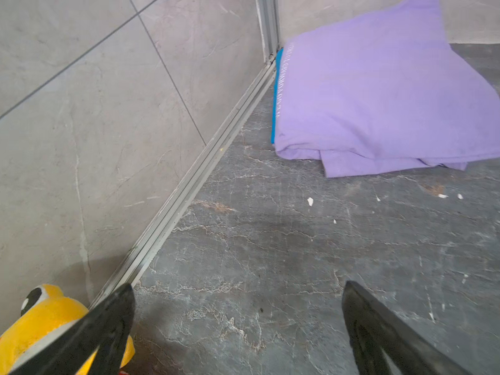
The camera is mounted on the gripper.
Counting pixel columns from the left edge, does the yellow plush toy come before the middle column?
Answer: Yes
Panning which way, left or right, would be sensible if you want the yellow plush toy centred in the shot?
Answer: Left
